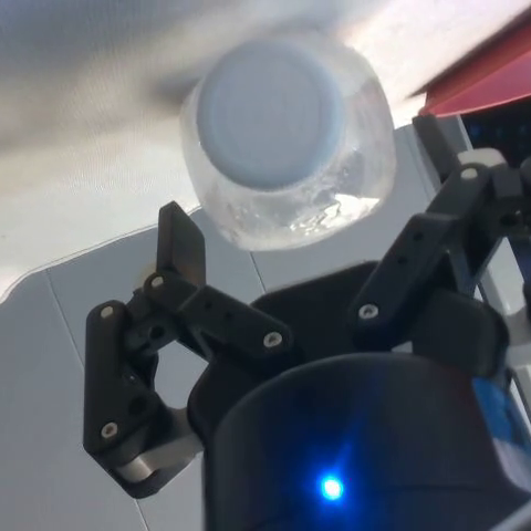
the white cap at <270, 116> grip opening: 3.1 centimeters
